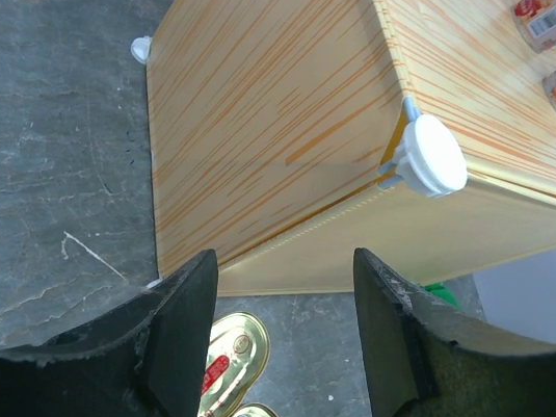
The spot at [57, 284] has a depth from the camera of 347 mm.
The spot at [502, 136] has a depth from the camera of 257 mm.
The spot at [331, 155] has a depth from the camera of 221 mm.
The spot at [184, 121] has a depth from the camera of 386 mm.
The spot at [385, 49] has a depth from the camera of 196 mm.
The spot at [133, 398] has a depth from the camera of 68 mm.
